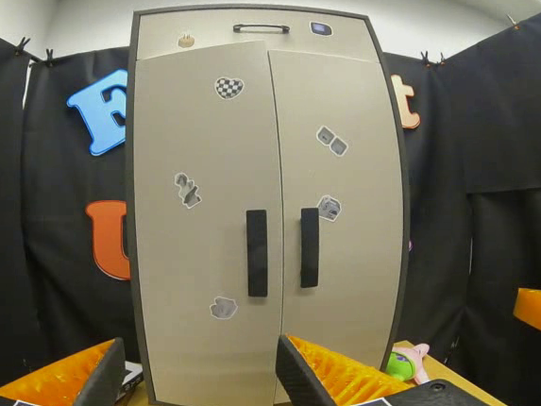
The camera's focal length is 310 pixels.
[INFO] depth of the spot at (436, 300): 113 centimeters.
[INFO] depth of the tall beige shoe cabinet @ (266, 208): 46 centimeters.
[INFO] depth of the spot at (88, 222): 95 centimeters.
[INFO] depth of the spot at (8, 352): 63 centimeters.
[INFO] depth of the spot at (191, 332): 46 centimeters.
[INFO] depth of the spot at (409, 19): 149 centimeters.
